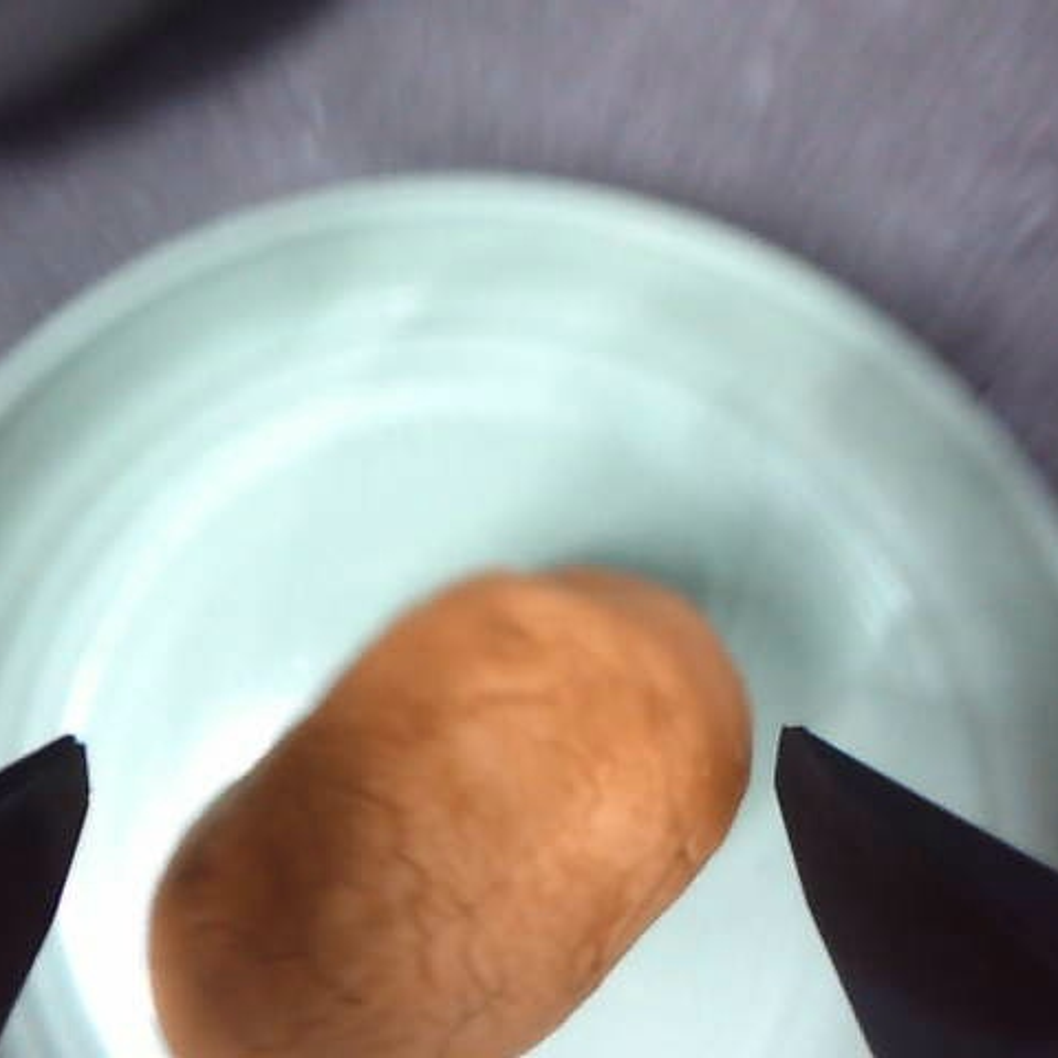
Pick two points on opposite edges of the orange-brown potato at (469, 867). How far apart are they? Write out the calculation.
Physical size ~ 4.7 cm
Edges: (309, 713), (594, 987)
Size in the image = sqrt((594 - 309)**2 + (987 - 713)**2) = 395 px
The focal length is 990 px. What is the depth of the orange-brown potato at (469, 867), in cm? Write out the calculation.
Distance = focal length * physical size / size in the image = 990 * 4.7 / 395 = 11.8 cm
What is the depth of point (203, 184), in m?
0.19
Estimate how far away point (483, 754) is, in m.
0.11
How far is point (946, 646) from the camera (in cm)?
15.1
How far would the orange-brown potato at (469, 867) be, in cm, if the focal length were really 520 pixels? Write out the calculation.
Distance = focal length * physical size / size in the image = 520 * 4.7 / 395 = 6.2 cm
